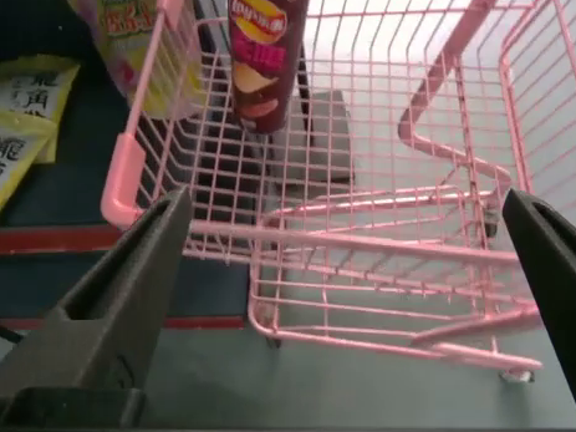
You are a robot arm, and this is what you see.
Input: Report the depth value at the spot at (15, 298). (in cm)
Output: 95.5cm
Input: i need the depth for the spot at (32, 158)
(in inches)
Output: 23.3in
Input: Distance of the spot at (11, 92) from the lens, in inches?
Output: 25.4in
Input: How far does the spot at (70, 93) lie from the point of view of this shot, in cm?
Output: 65.4cm
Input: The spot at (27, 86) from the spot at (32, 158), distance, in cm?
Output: 13.5cm
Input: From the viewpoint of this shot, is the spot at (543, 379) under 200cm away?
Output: Yes
